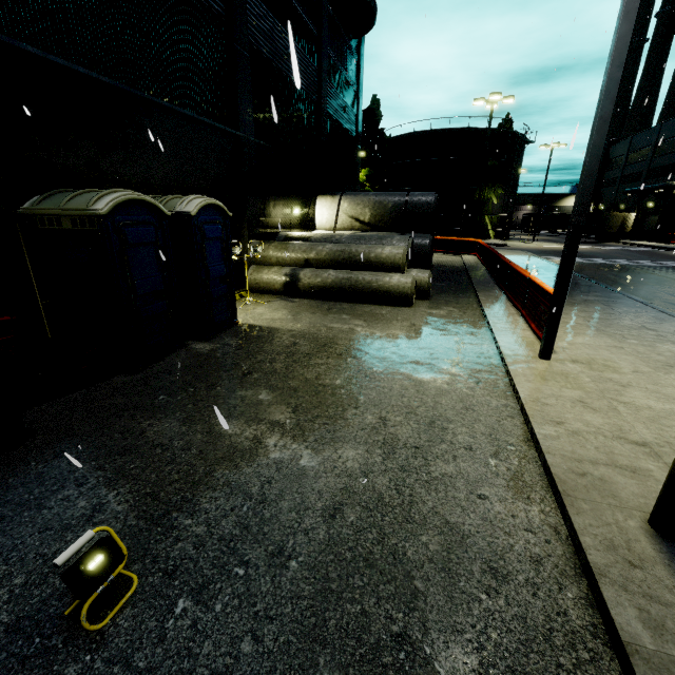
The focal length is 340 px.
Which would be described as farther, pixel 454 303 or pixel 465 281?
pixel 465 281

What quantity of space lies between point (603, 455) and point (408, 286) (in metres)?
7.11

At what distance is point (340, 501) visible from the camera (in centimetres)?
334

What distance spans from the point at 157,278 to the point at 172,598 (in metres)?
5.30

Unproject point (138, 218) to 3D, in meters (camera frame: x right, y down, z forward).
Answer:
(-3.41, -2.03, 5.79)

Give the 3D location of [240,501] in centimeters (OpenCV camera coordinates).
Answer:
(-95, 161, 332)

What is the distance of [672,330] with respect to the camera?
8.26 metres

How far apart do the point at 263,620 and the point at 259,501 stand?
107 centimetres

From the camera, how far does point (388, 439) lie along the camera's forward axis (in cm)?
428

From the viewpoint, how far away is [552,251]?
31.1 meters

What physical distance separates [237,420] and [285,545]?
2074mm

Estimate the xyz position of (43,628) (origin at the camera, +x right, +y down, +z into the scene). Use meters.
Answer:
(-1.99, 1.97, 2.29)

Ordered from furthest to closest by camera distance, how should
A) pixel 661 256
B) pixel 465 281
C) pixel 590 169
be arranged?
pixel 661 256 > pixel 465 281 > pixel 590 169

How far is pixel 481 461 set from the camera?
392 centimetres

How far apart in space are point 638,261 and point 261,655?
108 feet

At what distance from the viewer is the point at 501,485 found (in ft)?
11.7

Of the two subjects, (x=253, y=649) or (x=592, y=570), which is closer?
(x=253, y=649)

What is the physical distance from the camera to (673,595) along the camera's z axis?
94.9 inches

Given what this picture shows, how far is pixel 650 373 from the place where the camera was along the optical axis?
232 inches

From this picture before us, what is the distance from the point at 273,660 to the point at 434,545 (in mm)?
1476

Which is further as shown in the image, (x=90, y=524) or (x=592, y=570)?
(x=90, y=524)

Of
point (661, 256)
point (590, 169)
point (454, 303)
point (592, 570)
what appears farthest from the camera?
point (661, 256)

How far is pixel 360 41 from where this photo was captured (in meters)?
22.6
